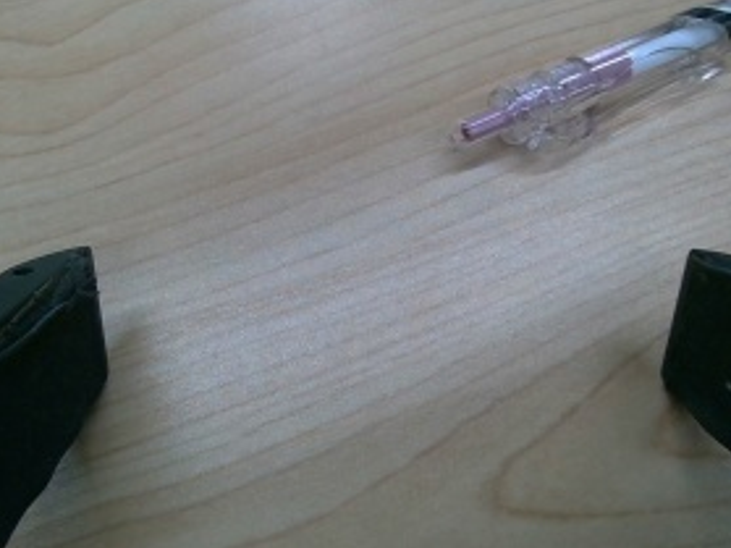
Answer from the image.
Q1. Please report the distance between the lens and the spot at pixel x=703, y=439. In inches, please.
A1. About 3.8 inches.

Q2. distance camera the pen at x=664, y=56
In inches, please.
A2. About 4.6 inches.

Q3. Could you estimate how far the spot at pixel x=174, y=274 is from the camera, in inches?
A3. About 4.0 inches.

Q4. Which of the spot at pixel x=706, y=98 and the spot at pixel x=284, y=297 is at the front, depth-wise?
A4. The spot at pixel x=284, y=297.

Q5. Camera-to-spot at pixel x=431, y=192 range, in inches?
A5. About 4.4 inches.

